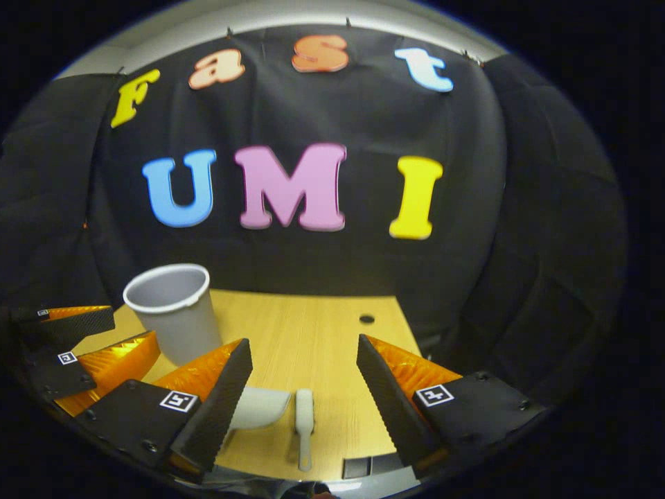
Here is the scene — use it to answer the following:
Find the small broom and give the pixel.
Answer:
[303,423]

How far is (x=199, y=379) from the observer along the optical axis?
0.076 metres

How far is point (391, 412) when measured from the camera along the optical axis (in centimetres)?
7.3

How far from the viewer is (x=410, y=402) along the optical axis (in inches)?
2.61

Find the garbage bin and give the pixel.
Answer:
[174, 312]

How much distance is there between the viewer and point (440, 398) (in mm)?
60
